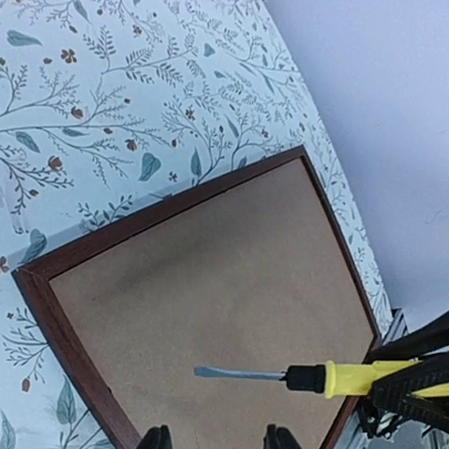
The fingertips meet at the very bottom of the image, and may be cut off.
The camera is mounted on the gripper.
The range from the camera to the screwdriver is 0.170 metres.
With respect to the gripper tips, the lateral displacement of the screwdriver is 0.055 metres to the right.
